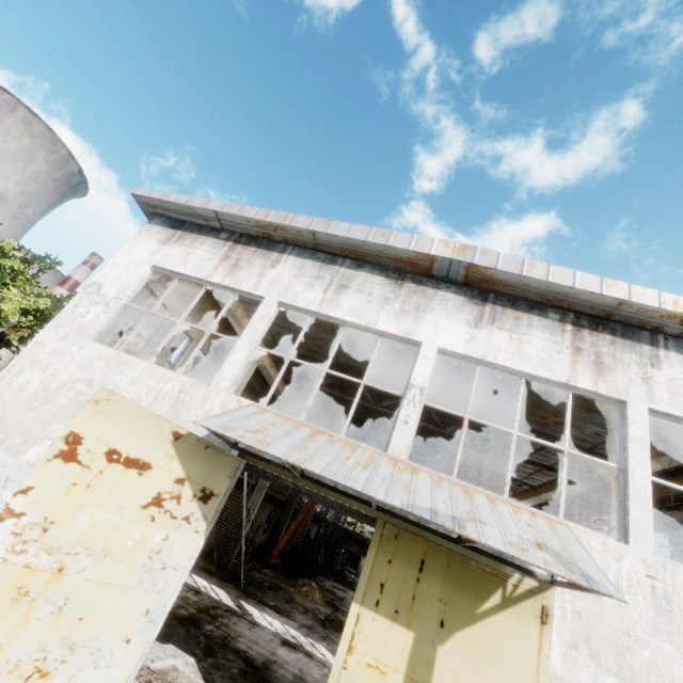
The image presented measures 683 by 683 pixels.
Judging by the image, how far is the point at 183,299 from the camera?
1269 cm

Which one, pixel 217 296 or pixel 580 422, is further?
pixel 580 422

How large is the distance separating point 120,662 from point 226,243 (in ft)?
29.5

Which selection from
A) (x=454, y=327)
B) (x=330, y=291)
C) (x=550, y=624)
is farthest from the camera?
(x=330, y=291)

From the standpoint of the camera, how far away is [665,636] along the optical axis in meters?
4.93

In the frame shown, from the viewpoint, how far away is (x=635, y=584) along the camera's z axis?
527 centimetres

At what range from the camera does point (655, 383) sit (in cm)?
687

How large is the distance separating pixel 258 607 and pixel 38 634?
35.1 feet

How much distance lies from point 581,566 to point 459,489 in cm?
181

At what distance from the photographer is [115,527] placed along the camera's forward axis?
16.8ft

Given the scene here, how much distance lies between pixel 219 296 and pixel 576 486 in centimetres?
1352

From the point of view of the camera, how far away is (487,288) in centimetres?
850

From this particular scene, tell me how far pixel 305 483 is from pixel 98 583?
10.8ft

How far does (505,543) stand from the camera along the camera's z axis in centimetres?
443

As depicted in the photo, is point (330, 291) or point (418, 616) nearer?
point (418, 616)

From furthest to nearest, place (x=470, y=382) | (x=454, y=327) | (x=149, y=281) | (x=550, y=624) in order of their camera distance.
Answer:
(x=470, y=382) → (x=149, y=281) → (x=454, y=327) → (x=550, y=624)

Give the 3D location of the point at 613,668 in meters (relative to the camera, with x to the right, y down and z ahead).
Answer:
(3.82, 4.60, 4.80)

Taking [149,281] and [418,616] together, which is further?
[149,281]

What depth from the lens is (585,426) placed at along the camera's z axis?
1184cm

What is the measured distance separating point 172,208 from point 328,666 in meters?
14.8

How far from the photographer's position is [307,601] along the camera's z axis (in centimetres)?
1766

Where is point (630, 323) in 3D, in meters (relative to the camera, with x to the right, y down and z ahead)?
(6.48, -0.39, 7.66)

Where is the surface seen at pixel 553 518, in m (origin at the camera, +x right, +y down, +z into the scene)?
(3.56, 2.97, 5.73)
